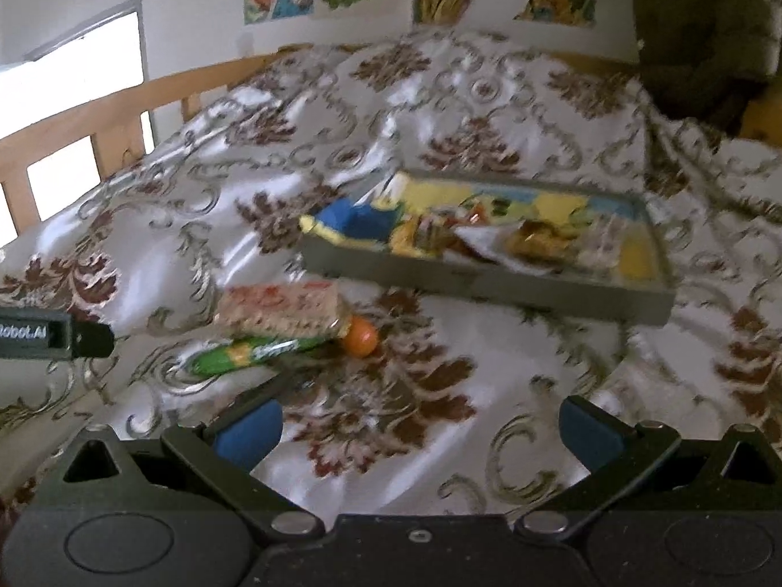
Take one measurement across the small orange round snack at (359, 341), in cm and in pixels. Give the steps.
True size ≈ 2.9 cm
Opposite edges: (353, 355), (369, 321)
Size in the image = √((369 - 353)² + (355 - 321)²) = 38 px
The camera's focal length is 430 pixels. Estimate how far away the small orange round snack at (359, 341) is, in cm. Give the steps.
Distance = focal length × true size / size in the image = 430 × 2.9 / 38 = 32.8 cm
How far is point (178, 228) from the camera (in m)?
0.397
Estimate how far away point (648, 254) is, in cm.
41.6
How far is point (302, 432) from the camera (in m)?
0.253
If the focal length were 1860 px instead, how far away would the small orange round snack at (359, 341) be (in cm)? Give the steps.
Distance = focal length × true size / size in the image = 1860 × 2.9 / 38 = 141.9 cm
